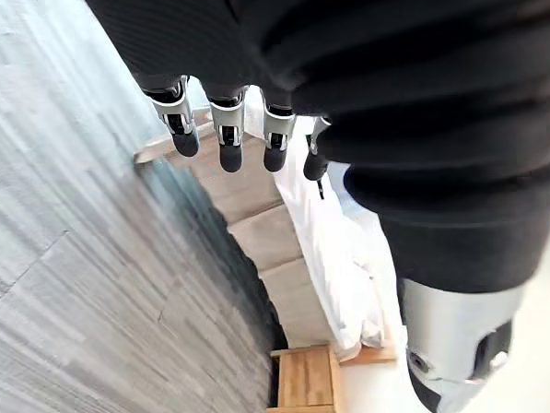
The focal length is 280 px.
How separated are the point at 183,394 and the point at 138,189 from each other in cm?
72.4

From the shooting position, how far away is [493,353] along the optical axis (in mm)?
129

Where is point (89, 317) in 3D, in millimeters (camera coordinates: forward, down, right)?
(745, 291, -483)

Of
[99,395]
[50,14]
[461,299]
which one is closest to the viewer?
[461,299]

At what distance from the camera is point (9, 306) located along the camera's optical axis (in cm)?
60.4

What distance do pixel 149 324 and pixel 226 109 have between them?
0.937 meters

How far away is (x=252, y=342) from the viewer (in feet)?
4.628

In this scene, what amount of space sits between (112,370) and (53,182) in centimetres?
52.6

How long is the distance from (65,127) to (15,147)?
17.1 cm

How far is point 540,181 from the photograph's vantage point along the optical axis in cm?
6.4

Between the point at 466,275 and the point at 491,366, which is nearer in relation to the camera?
the point at 466,275

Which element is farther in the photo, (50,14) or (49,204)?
(50,14)

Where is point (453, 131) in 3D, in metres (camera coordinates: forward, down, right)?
(0.042, -0.011, 0.027)

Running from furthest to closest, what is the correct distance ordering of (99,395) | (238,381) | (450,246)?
(238,381) → (99,395) → (450,246)

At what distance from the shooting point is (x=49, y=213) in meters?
0.741

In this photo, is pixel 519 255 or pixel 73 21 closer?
pixel 519 255

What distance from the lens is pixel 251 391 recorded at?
1262 millimetres

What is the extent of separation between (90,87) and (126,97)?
164 millimetres

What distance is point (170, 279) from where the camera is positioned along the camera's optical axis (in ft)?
3.432

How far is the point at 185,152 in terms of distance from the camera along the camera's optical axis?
0.593 feet

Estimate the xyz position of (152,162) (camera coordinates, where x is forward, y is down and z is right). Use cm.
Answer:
(117.5, -17.7, -50.0)

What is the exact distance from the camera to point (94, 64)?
1059 mm

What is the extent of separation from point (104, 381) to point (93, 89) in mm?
923
